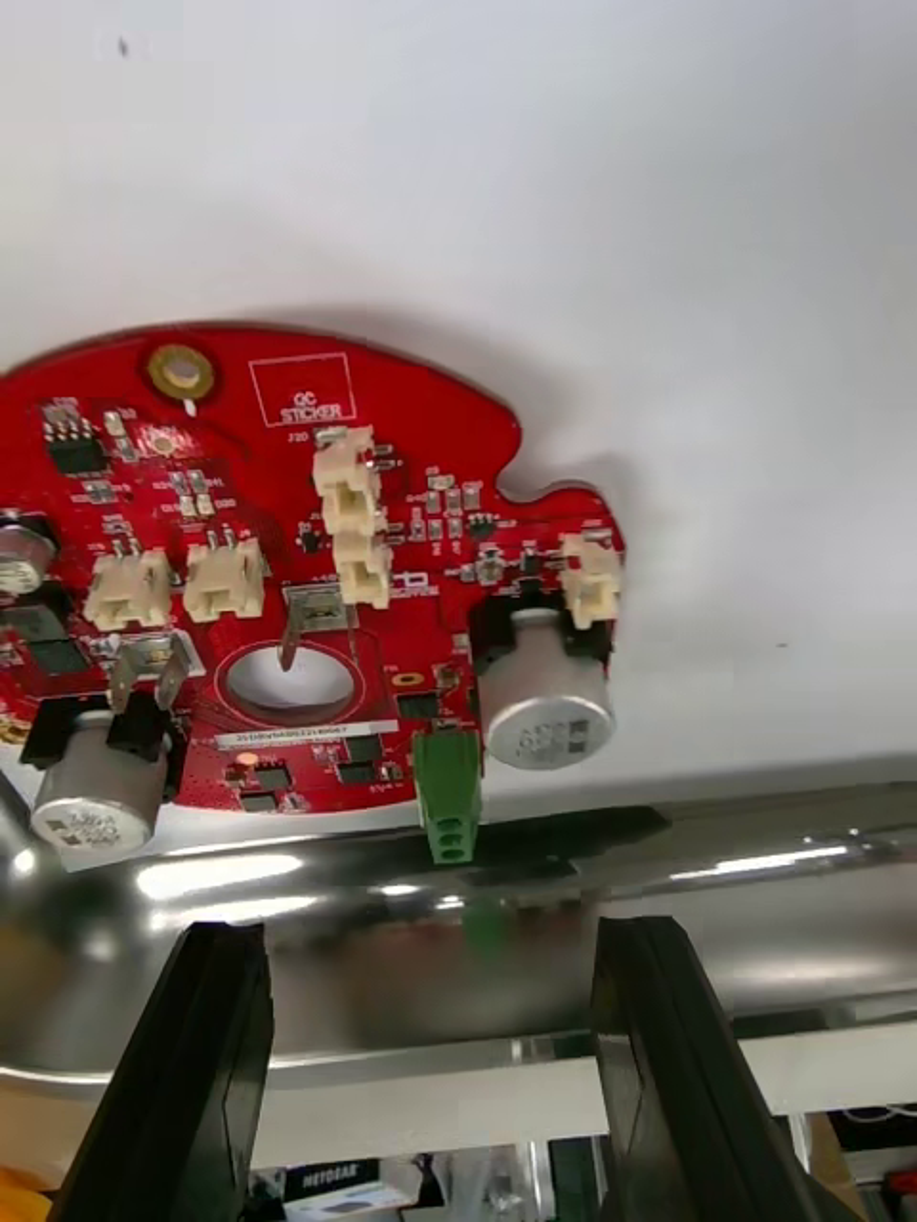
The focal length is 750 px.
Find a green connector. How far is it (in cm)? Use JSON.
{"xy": [447, 774], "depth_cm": 11.4}
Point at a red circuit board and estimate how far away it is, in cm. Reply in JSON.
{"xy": [438, 455], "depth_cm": 8.0}
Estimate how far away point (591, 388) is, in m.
0.091
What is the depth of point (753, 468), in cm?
9.8
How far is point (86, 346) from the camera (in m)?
0.071
